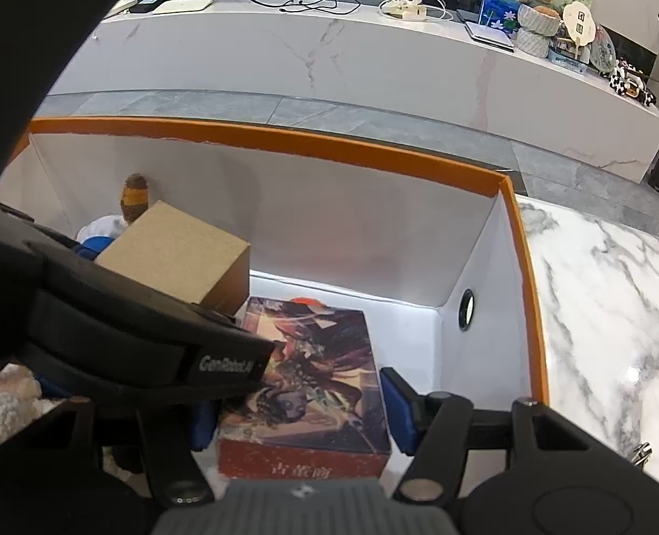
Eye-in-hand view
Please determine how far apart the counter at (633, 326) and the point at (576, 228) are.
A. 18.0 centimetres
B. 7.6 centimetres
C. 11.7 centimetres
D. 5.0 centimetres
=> C. 11.7 centimetres
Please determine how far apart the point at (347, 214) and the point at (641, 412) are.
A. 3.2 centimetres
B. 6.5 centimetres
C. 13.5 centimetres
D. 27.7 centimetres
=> D. 27.7 centimetres
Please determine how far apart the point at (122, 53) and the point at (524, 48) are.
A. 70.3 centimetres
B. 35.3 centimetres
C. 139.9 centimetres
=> C. 139.9 centimetres
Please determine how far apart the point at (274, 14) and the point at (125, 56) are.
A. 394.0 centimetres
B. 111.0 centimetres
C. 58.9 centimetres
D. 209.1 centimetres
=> C. 58.9 centimetres
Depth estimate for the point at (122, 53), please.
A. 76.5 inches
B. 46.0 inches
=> B. 46.0 inches
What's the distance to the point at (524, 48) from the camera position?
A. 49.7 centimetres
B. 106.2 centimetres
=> B. 106.2 centimetres
